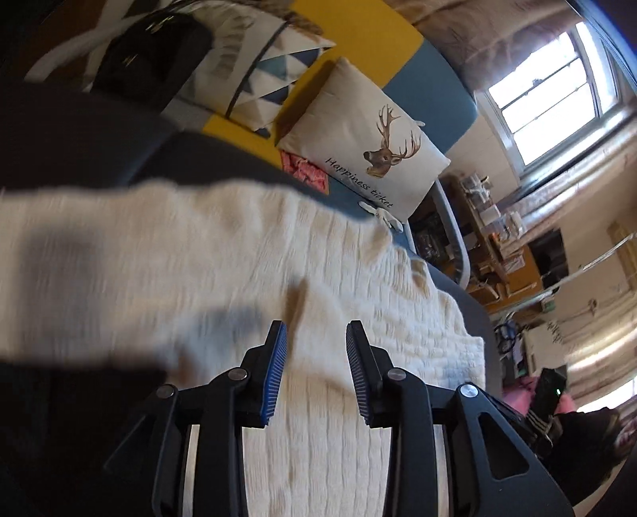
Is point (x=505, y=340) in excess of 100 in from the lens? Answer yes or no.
no

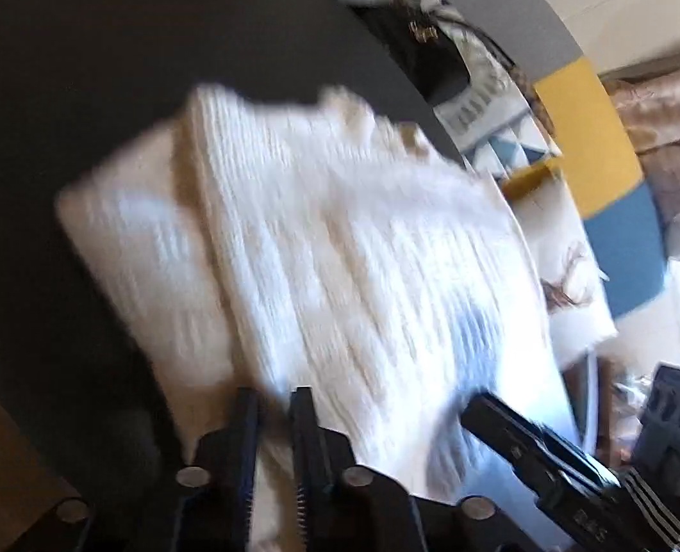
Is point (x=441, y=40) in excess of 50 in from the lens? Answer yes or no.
no

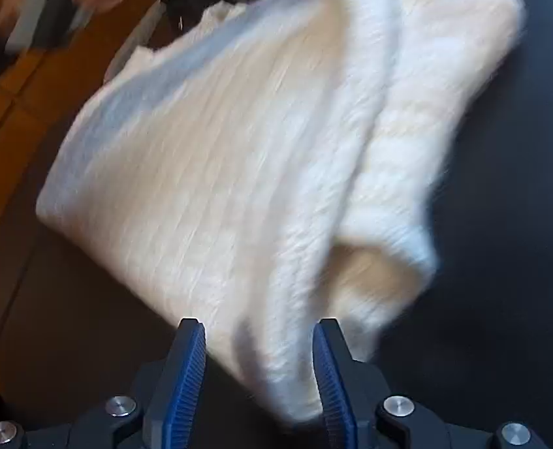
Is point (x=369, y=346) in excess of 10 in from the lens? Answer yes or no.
no

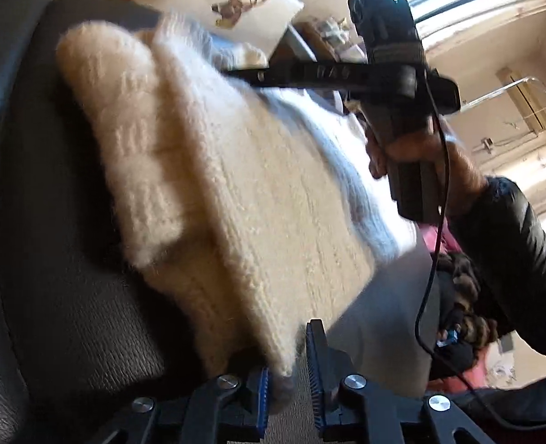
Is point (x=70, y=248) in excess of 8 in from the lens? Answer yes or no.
no

